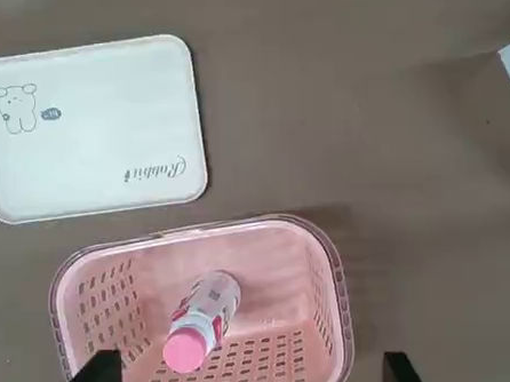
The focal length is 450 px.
Q: I want to know how far the basket at (x=336, y=278) is from the camera. Answer in a sentence.
A: From the lens, the basket at (x=336, y=278) is about 434 mm away.
Q: Tell me whether the basket at (x=336, y=278) is left or right of the end effector. Answer in a sentence.
A: Compared with the jaws, the basket at (x=336, y=278) is off to the right.
